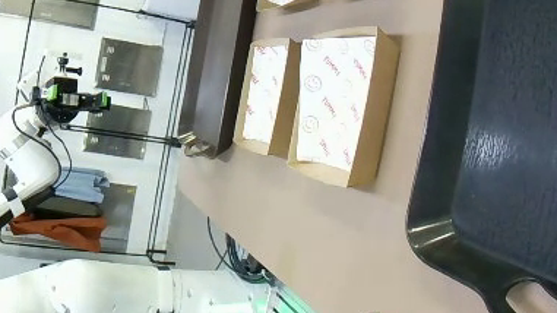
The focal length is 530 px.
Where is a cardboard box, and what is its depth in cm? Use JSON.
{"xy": [360, 154], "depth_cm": 45.6}
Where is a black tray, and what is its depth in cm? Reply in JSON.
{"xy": [546, 180], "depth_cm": 27.5}
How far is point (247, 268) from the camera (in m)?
1.01
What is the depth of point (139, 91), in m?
4.33
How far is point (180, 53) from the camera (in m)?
4.36
